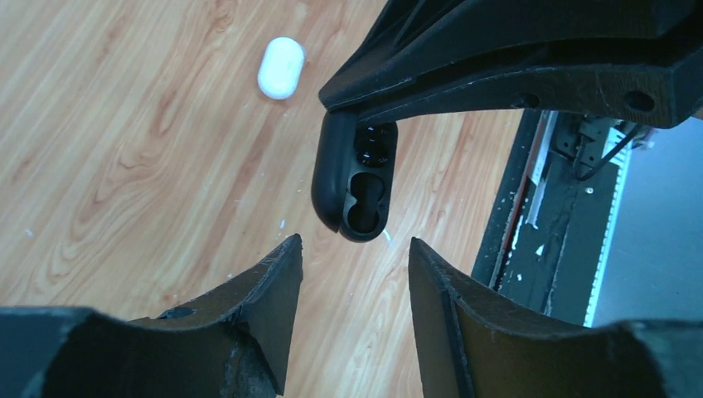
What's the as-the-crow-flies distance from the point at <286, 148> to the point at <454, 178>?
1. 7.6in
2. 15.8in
1. 7.6in
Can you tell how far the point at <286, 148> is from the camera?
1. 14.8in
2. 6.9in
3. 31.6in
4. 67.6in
1. 14.8in
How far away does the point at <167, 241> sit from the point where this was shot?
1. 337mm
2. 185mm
1. 337mm
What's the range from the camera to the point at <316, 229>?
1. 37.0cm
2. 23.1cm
1. 37.0cm
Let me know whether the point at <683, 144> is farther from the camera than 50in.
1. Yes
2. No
2. No
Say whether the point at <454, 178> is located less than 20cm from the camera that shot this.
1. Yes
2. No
2. No
